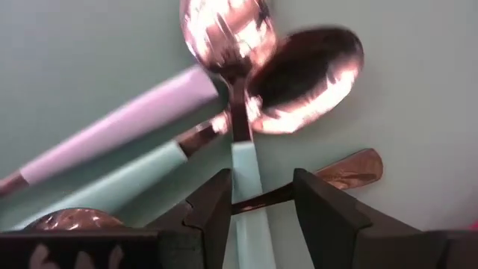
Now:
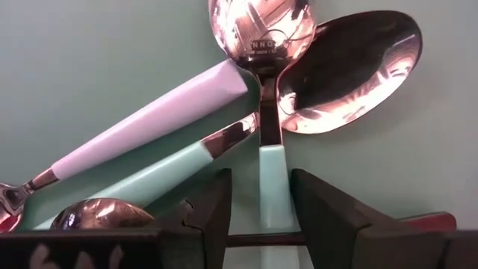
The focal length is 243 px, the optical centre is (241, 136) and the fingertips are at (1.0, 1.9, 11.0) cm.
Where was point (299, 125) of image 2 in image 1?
[264, 124]
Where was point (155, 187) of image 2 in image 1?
[129, 189]
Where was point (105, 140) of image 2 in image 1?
[80, 142]
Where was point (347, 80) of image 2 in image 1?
[305, 85]
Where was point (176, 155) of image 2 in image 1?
[151, 153]
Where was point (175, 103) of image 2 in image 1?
[151, 104]
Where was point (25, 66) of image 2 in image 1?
out of view
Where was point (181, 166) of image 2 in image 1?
[155, 166]
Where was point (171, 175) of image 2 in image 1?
[145, 177]
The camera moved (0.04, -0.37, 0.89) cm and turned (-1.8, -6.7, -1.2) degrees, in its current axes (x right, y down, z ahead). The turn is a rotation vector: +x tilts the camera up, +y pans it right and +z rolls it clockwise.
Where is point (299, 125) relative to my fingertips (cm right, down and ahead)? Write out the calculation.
In image 1: (264, 124)
Lens distortion: small
Corrected for the turn = (264, 124) rotated by (1.8, 6.7, 1.2) degrees = (294, 117)
Parallax in y = 117 - 125 = -8 px, too small to triangulate
Depth by eye: about 9.5 cm
Right of the camera = (x - centre x) * depth / focal length = (299 - 241) * 9.5 / 243 = 2.3 cm
Down from the camera = (y - centre y) * depth / focal length = (125 - 136) * 9.5 / 243 = -0.4 cm
Offset = (right, down, depth) - fingertips = (2.3, -0.4, 9.5) - (1.0, 1.9, 11.0) = (1.3, -2.3, -1.5) cm
Is that point where the fingertips would close? no
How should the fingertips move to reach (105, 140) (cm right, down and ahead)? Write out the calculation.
In image 1: (80, 142)
Lens distortion: small
Corrected for the turn = (80, 142) rotated by (1.8, 6.7, 1.2) degrees = (118, 131)
Parallax in x = 118 - 105 = 13 px
Pixels from centre = 118 - 241 = -123 px
Depth = (focal length * move right - pixels from centre * move ahead) / parallax = (243 * 0.04 - (-123) * 0.89) / 13 = (9.72 - (-109.47)) / 13 = 119.19 / 13 = 9.2 cm
Right of the camera = (x - centre x) * depth / focal length = (105 - 241) * 9.2 / 243 = -5.1 cm
Down from the camera = (y - centre y) * depth / focal length = (140 - 136) * 9.2 / 243 = 0.2 cm
Offset = (right, down, depth) - fingertips = (-5.1, 0.2, 9.2) - (1.0, 1.9, 11.0) = (-6.1, -1.7, -1.8) cm
Is that point where the fingertips would close? no
